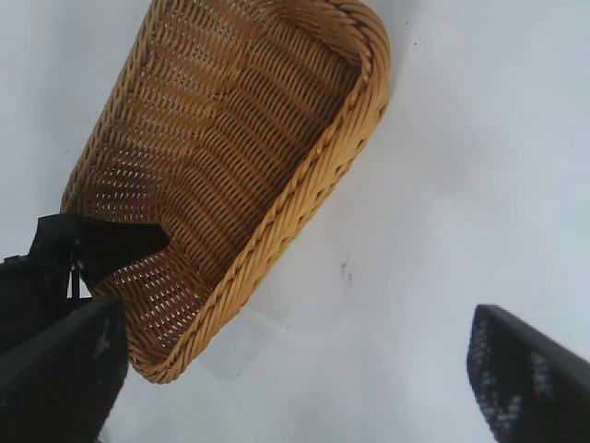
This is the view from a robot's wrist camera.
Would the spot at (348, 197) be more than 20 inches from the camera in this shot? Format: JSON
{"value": false}
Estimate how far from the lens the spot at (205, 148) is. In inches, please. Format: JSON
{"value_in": 15.4}
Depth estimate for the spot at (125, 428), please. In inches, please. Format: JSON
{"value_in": 18.7}
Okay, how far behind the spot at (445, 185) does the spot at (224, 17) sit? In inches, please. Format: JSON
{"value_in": 2.1}
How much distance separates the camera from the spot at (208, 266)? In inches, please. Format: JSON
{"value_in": 15.3}
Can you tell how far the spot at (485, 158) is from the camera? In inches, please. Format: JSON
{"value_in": 10.8}
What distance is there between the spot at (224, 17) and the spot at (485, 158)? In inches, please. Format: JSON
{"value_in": 8.2}
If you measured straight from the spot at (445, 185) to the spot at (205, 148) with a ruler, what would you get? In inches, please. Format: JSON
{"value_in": 8.0}
